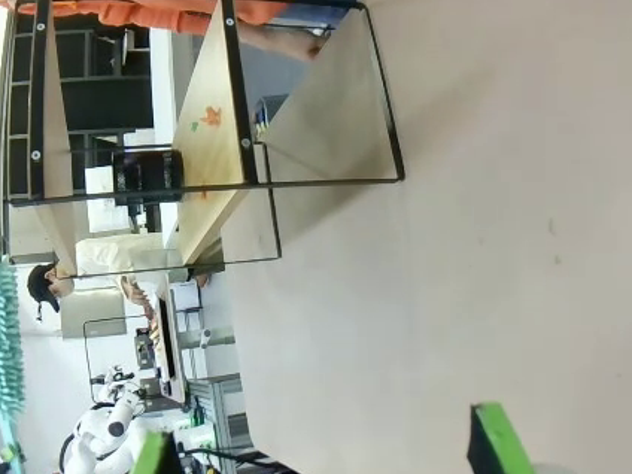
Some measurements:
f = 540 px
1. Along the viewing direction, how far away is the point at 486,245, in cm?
41.1
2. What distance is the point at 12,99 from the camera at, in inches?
210.3
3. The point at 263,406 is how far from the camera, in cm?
104.6
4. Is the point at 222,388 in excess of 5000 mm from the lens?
nope
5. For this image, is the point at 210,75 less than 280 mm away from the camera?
nope
